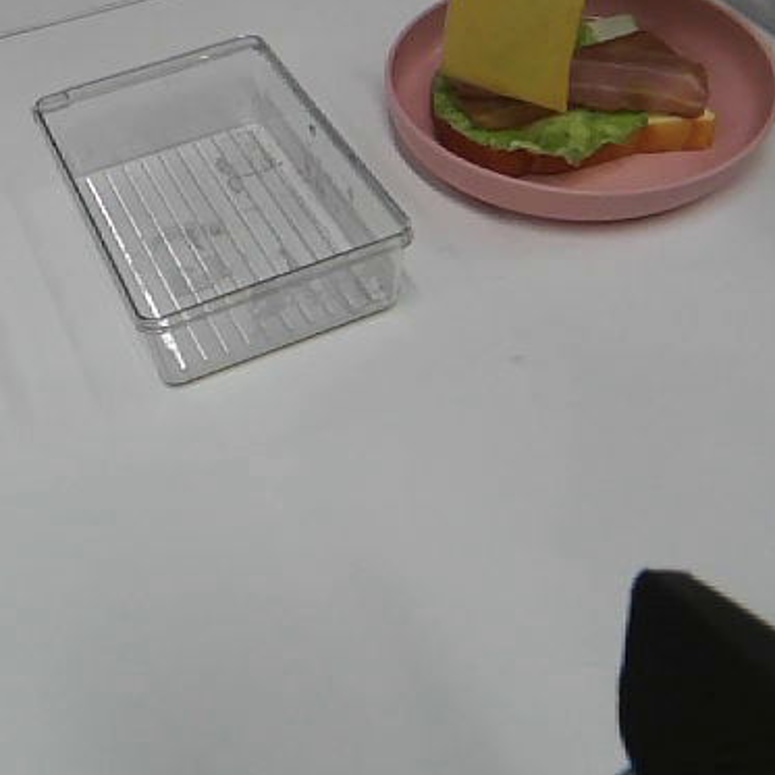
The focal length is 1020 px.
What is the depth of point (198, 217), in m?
0.555
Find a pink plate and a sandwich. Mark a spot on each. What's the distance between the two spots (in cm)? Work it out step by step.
Pink plate: pixel (636, 185), depth ≈ 53.8 cm
Sandwich: pixel (539, 92), depth ≈ 54.2 cm
Offset across the image ≈ 7.1 cm
Depth offset = 54.2 − 53.8 = 0.4 cm
Distance = √(offset across the image² + depth offset²) = √(7.1² + 0.4²) = 7.1 cm
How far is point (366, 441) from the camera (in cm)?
45.0
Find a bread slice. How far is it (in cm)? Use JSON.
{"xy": [667, 134], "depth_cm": 54.7}
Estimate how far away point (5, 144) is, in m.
0.610
